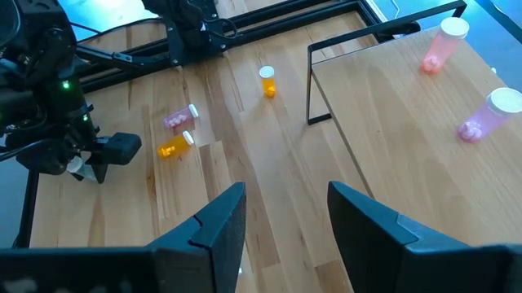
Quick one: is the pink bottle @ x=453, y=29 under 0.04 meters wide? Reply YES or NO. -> YES
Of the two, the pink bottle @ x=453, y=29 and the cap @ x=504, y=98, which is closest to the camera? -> the cap
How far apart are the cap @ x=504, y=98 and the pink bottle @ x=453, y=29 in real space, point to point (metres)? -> 0.090 meters
